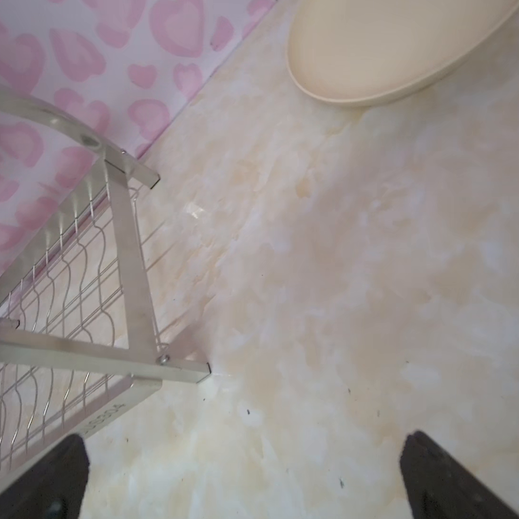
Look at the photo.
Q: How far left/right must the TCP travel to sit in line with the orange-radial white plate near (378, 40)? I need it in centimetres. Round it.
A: right: 13 centimetres
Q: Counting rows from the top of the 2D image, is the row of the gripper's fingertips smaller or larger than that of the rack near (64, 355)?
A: larger
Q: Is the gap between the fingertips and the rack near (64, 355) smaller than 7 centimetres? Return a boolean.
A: false
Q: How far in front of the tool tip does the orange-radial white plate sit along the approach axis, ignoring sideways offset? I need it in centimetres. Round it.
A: approx. 28 centimetres
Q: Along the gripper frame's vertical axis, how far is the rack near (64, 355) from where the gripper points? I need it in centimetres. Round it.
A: down: 4 centimetres
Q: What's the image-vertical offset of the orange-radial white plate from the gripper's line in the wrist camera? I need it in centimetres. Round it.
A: up: 13 centimetres
